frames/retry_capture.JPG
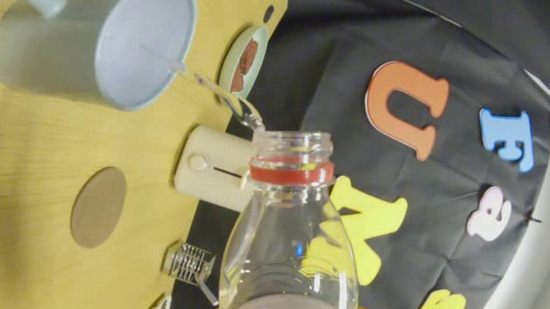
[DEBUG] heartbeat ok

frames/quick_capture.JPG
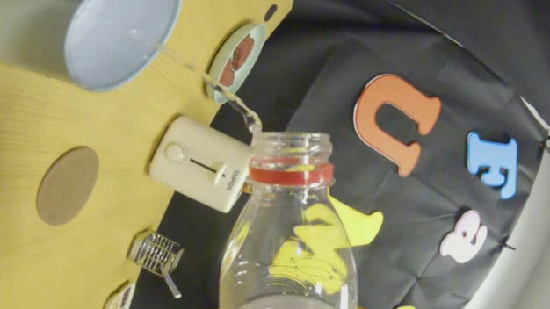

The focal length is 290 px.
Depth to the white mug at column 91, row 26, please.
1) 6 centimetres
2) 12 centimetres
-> 2
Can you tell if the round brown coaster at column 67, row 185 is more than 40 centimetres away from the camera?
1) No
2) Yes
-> 1
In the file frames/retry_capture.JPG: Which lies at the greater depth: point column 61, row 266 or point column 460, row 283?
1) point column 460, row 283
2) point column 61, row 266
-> 1
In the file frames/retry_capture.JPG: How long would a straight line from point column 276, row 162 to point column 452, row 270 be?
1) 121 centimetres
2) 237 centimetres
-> 1
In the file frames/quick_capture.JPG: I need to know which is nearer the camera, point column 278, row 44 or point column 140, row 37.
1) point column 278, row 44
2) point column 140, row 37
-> 2
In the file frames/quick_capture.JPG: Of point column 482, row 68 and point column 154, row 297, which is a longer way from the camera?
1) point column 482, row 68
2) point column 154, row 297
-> 1
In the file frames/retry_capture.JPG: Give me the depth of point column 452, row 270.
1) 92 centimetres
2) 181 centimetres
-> 1
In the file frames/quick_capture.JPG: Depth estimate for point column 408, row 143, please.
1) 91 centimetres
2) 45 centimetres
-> 1
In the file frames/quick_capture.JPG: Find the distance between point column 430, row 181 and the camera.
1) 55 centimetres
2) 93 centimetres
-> 2
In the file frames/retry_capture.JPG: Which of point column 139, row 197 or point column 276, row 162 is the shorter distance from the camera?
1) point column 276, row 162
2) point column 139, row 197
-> 1
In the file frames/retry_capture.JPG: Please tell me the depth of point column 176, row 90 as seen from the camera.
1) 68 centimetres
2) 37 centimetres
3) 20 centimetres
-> 2
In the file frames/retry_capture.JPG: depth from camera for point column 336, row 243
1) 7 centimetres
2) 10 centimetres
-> 2
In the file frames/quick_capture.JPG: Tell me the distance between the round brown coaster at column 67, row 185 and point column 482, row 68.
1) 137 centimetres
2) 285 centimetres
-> 1
